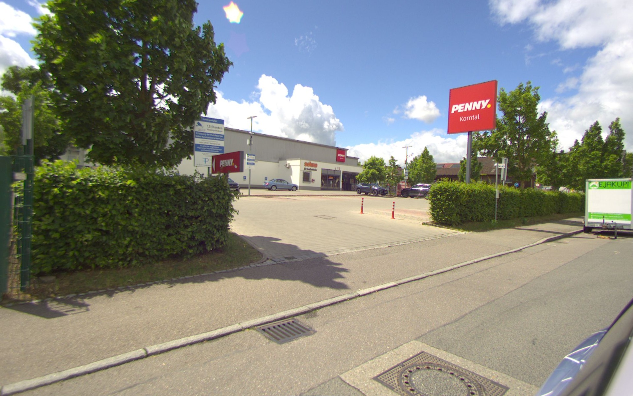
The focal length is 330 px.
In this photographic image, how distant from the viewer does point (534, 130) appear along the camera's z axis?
1833 centimetres

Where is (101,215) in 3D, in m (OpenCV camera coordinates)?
(-3.33, 0.32, 5.17)

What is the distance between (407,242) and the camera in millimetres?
9382

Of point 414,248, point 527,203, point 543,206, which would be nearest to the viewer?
point 414,248

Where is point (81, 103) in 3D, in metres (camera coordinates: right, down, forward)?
(-4.60, -1.74, 6.52)

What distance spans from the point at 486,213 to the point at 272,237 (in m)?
10.9

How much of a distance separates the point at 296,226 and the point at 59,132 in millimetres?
6495

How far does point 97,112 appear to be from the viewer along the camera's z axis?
631 centimetres

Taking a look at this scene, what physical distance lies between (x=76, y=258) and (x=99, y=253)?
11.9 inches

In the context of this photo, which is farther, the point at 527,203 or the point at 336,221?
the point at 527,203

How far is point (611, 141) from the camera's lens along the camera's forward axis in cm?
3179

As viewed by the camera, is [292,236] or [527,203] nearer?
[292,236]

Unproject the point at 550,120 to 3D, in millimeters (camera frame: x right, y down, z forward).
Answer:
(13288, -3954, 18275)

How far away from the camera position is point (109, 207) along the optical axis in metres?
5.20

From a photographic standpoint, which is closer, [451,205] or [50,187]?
[50,187]

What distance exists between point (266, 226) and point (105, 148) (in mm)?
4778

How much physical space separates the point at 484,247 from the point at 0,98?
2219cm

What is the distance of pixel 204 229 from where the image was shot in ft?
20.9

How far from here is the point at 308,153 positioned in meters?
53.5

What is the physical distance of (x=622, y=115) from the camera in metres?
38.3

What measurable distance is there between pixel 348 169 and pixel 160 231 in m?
47.2

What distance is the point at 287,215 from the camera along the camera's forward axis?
12.8 meters

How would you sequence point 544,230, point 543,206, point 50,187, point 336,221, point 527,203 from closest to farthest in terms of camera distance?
point 50,187 → point 336,221 → point 544,230 → point 527,203 → point 543,206
